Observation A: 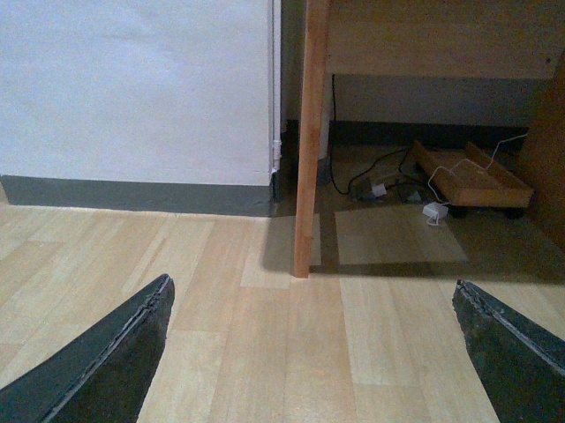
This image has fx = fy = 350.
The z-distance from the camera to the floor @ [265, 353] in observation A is 69.2 centimeters.
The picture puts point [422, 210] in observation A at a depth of 115.2 centimeters.
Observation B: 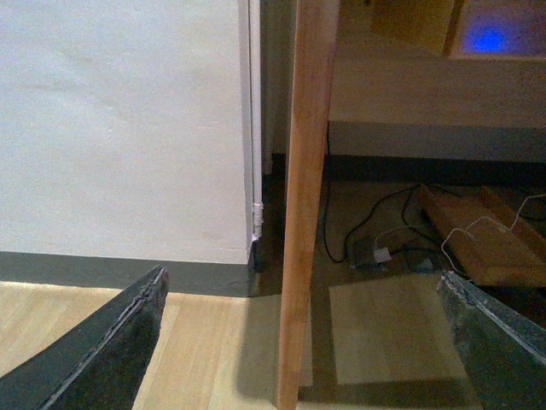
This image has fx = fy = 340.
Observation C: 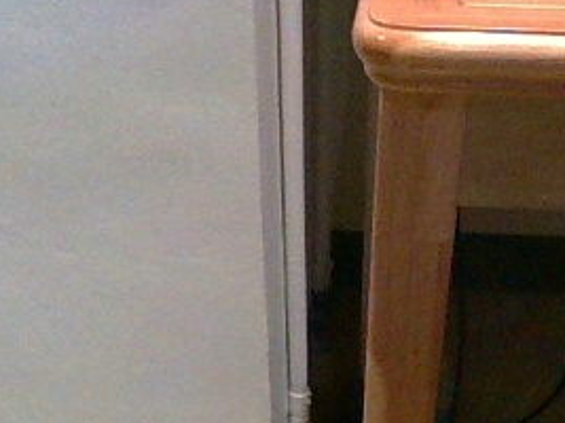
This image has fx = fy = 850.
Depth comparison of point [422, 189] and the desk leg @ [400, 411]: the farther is the desk leg @ [400, 411].
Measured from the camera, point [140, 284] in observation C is 78.8 centimeters away.
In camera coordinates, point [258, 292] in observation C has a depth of 78.5 centimeters.
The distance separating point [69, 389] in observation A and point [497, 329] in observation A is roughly 9.0 centimeters.
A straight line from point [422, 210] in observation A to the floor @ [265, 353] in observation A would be 73.3 centimeters long.
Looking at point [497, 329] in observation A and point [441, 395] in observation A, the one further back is point [441, 395] in observation A.
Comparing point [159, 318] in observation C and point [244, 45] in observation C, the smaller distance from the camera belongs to point [244, 45] in observation C.
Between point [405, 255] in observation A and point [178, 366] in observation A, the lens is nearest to point [178, 366] in observation A.
